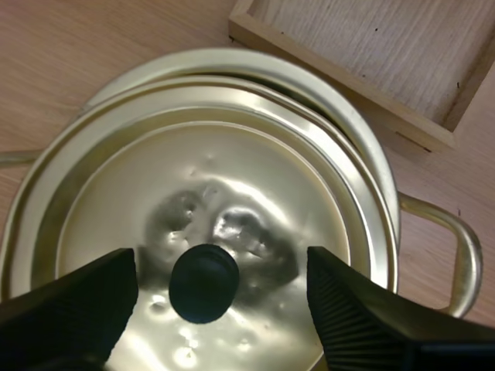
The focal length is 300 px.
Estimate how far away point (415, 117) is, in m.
0.182
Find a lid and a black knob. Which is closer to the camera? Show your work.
Lid: pixel (232, 193), depth ~ 13.8 cm
Black knob: pixel (204, 282), depth ~ 11.7 cm
Comparison: 11.7 < 13.8
Closer: black knob
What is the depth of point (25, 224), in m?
0.126
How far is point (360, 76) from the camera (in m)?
0.194
